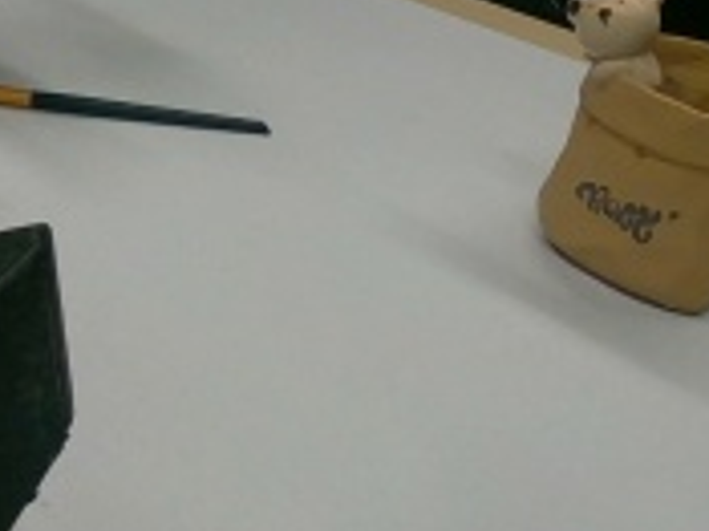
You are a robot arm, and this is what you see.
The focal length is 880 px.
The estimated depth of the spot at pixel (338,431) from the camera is 0.253 m.
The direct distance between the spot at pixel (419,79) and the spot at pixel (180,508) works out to 0.300 m.
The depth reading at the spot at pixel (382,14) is 0.553 m.
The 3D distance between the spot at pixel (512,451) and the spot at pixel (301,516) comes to 0.062 m.
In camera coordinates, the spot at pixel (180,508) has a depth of 0.228 m.
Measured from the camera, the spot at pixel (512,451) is 0.249 m away.
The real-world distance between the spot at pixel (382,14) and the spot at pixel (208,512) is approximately 0.398 m.
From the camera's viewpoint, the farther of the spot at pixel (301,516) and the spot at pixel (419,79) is the spot at pixel (419,79).
